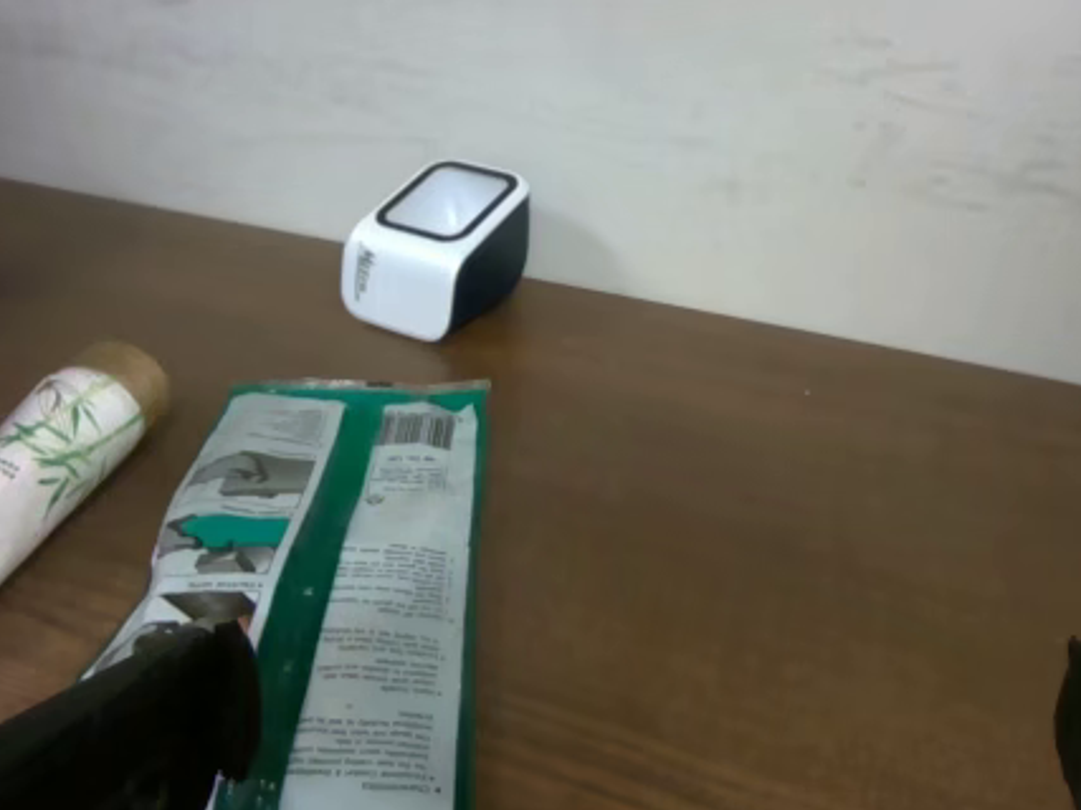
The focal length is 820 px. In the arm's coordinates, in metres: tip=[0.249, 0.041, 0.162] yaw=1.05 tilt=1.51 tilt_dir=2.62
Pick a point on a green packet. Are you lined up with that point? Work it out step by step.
Green packet: at (320, 532)
Going straight down, the gripper lands: below the picture
Gap right in the picture ≈ -0.119 m
Gap up in the picture ≈ 0.201 m
Picture right, in the arm's axes = (cos(yaw), sin(yaw)) = (cos(1.05), sin(1.05)) = (0.498, 0.867)
Picture up, in the arm's axes = (-sin(yaw), cos(yaw)) = (-0.867, 0.498)
Move = gap right × picture right + gap up × picture up = -0.119 × (0.498, 0.867) + 0.201 × (-0.867, 0.498) = (-0.234, -0.003) m
Goal = tip + move = (0.249, 0.041) + (-0.234, -0.003) = (0.015, 0.038) m
Distance to move = √((-0.234)² + (-0.003)²) = 0.234 m
Lined up (within 0.02 m)? 0.234 ≥ 0.02, so no
